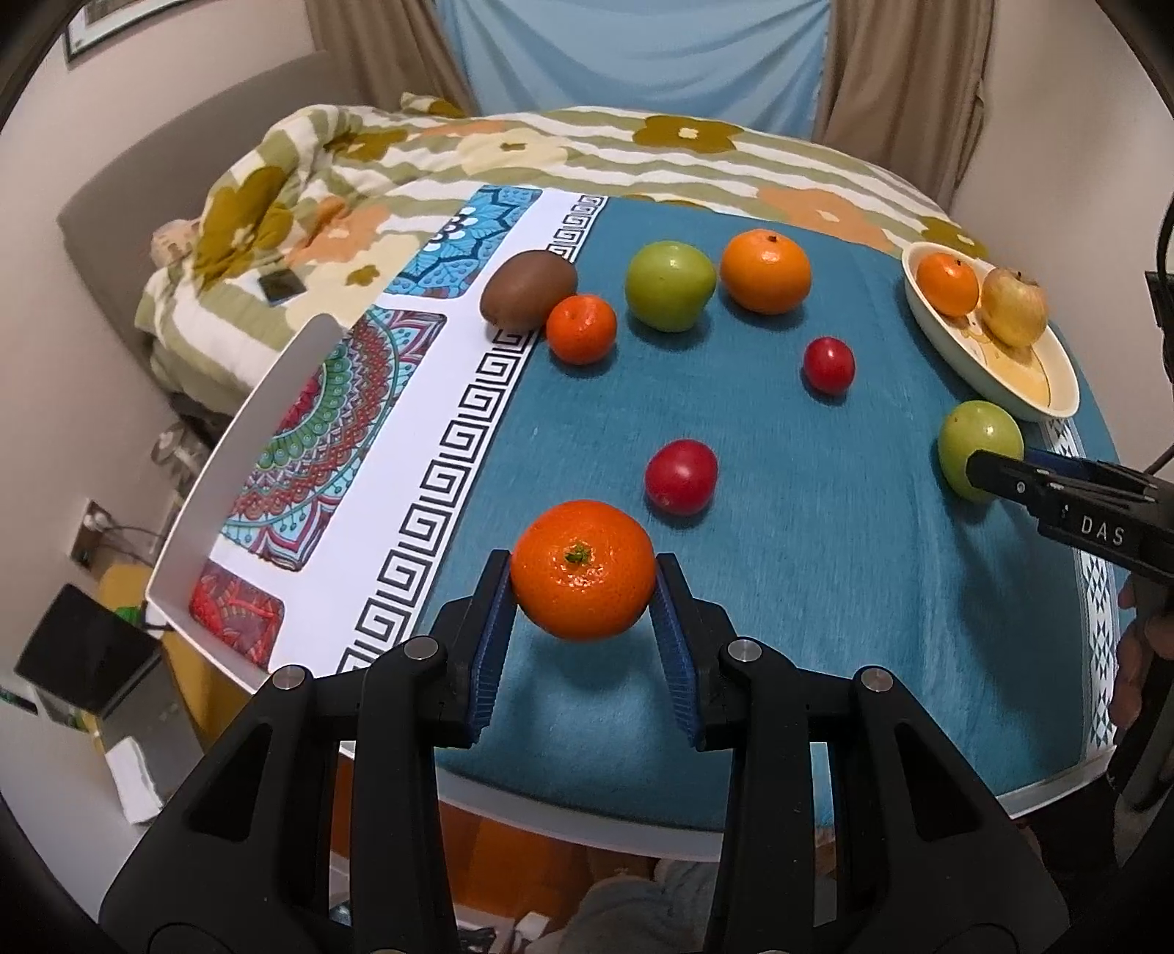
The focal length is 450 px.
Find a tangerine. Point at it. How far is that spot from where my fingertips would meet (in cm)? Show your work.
Where the fingertips would meet: pixel (584, 567), depth ≈ 13.1 cm
Tangerine: pixel (581, 569), depth ≈ 9.8 cm
Ahead = object depth - fingertip depth = 9.8 - 13.1 = -3.3 cm
Right of the fingertips ≈ -0.1 cm
Down from the fingertips ≈ -0.8 cm
Total distance = √(ahead² + right² + down²) = √((-3.3)² + (-0.1)² + (-0.8)²) = 3.4 cm
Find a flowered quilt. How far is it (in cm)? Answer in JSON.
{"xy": [512, 155], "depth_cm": 84.5}
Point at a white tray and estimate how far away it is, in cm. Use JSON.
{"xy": [241, 470], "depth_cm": 19.1}
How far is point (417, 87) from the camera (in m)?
1.176
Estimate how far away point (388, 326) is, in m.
0.271
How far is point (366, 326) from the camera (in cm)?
26.9
